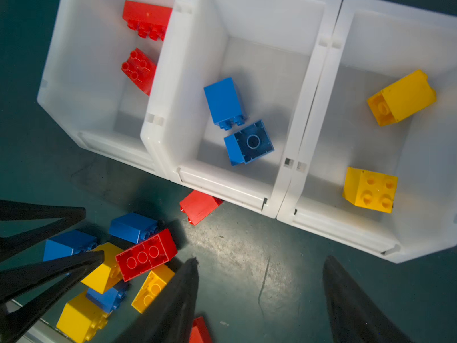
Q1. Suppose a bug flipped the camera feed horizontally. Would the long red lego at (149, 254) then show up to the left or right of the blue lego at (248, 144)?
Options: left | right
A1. right

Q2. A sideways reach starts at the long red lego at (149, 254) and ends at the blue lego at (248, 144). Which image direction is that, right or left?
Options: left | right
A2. right

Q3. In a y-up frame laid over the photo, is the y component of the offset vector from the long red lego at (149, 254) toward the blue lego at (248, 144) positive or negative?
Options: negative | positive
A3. positive

